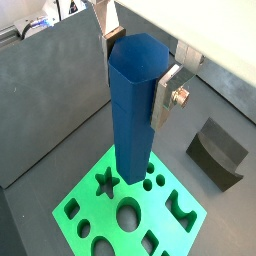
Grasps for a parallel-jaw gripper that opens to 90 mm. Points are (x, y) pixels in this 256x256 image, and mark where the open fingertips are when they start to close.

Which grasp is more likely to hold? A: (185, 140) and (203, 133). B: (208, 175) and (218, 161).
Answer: B

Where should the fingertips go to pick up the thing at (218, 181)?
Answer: [[213, 184], [215, 154]]

